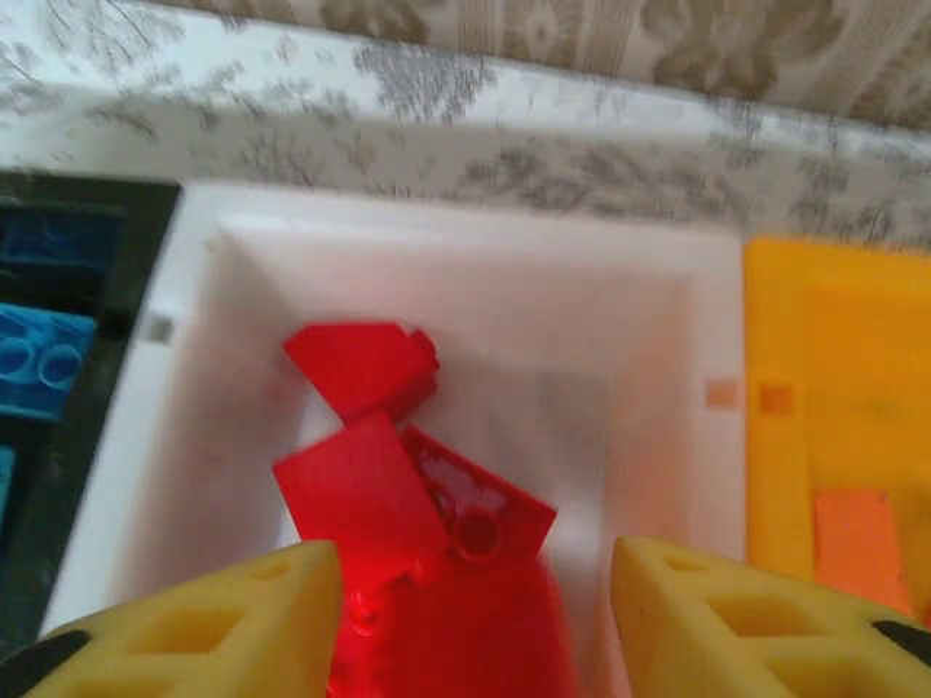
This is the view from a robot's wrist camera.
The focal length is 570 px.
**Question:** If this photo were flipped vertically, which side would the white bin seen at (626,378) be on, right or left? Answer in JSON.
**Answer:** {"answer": "right"}

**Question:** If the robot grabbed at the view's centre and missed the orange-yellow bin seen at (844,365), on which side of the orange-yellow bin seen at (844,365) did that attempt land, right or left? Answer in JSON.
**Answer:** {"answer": "left"}

